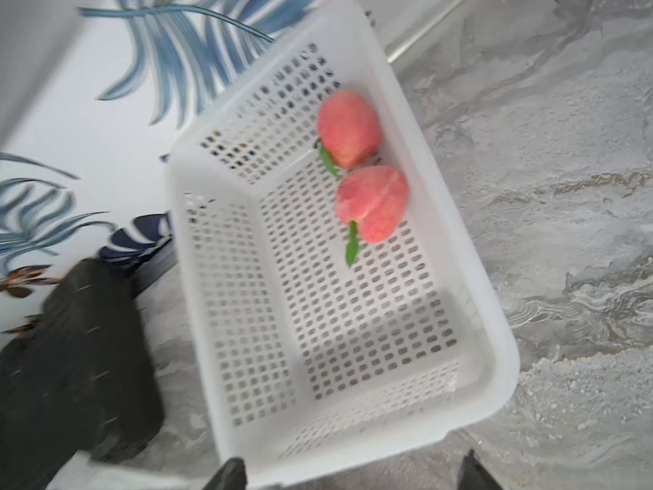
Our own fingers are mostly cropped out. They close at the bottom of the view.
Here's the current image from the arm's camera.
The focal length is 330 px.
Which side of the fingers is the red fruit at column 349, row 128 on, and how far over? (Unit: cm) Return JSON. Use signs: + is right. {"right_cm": -0.7}
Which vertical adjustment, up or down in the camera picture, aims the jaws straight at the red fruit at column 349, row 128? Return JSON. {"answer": "up"}
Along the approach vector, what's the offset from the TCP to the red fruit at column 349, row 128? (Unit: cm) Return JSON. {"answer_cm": 30.3}
